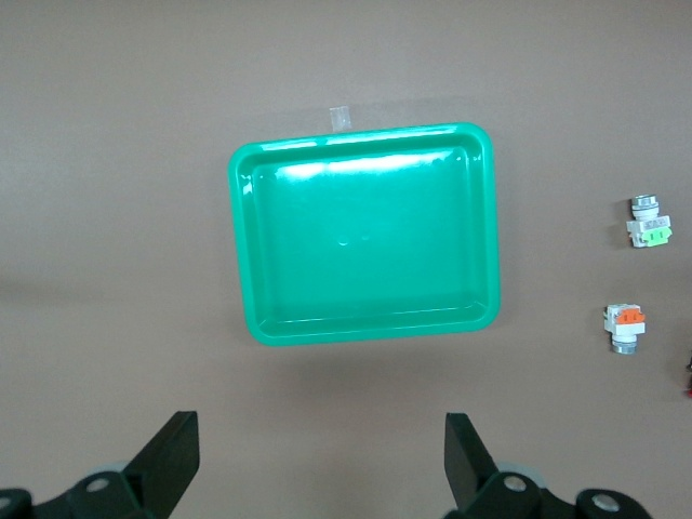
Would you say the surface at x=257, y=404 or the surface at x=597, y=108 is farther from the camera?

surface at x=257, y=404

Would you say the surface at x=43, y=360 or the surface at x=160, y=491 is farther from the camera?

surface at x=43, y=360

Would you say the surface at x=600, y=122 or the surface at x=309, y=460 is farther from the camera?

surface at x=309, y=460

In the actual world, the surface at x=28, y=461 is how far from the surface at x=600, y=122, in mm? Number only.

957

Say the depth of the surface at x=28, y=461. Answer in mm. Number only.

641

